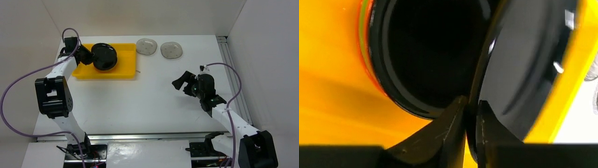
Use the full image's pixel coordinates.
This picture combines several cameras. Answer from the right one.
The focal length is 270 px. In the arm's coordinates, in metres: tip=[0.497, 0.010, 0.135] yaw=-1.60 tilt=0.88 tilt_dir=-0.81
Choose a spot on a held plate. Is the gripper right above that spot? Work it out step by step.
Held plate: pixel (536, 37)
Where the gripper would land: (411, 72)
Error right in the picture ≈ 0.070 m
Error up in the picture ≈ 0.027 m
Picture right, in the arm's axes = (cos(yaw), sin(yaw)) = (cos(-1.60), sin(-1.60)) = (-0.029, -1.000)
Picture up, in the arm's axes = (-sin(yaw), cos(yaw)) = (1.000, -0.029)
Move = error right · picture right + error up · picture up = 0.070 · (-0.029, -1.000) + 0.027 · (1.000, -0.029) = (0.025, -0.071) m
New position = tip + move = (0.497, 0.010) + (0.025, -0.071) = (0.522, -0.061) m
Length of the move = √(0.025² + (-0.071)²) = 0.075 m
Lined up (within 0.02 m)? 0.075 ≥ 0.02, so no
